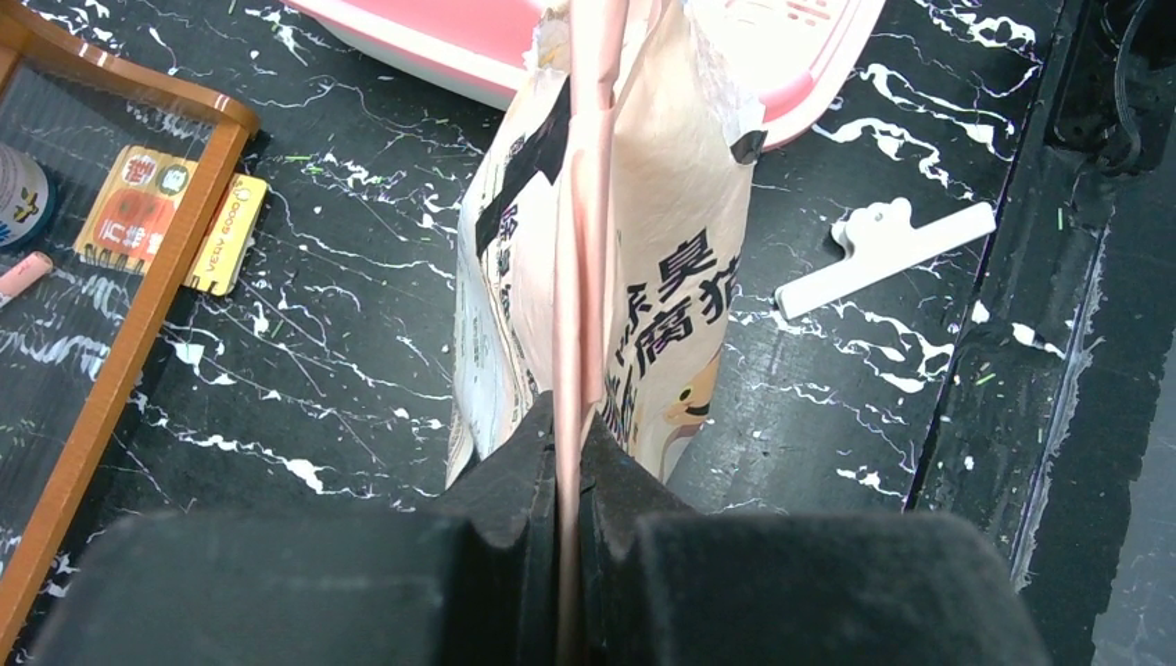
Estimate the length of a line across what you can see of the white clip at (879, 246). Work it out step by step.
Physical size ~ 4.5 cm
Endpoints: (863, 208), (892, 275)
Size in the image = sqrt((892 - 863)**2 + (275 - 208)**2) = 73 px
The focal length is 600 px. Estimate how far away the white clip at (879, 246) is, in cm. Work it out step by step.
Distance = focal length * physical size / size in the image = 600 * 4.5 / 73 = 37.0 cm
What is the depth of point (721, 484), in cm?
36.2
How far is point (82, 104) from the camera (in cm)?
40.0
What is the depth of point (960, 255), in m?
0.381
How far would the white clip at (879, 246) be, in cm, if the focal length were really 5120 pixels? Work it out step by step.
Distance = focal length * physical size / size in the image = 5120 * 4.5 / 73 = 315.6 cm
